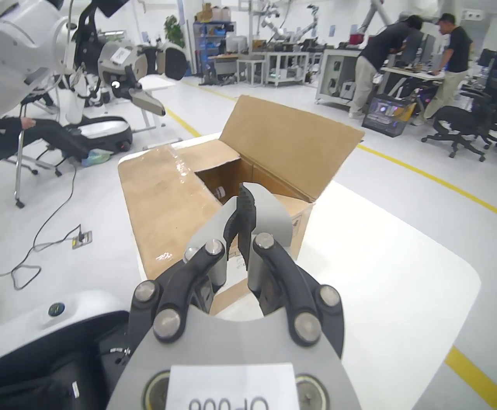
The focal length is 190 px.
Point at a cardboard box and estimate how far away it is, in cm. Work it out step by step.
Position in the image: (287, 150)
Endpoints: (125, 197), (339, 166)
Apparent size = sqrt((339 - 125)^2 + (197 - 166)^2) = 216 px
Actual size ≈ 33.7 cm
Distance from the camera = focal length * actual size / apparent size = 190 * 33.7 / 216 = 29.6 cm
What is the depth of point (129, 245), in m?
1.155
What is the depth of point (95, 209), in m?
1.397
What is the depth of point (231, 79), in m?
4.960
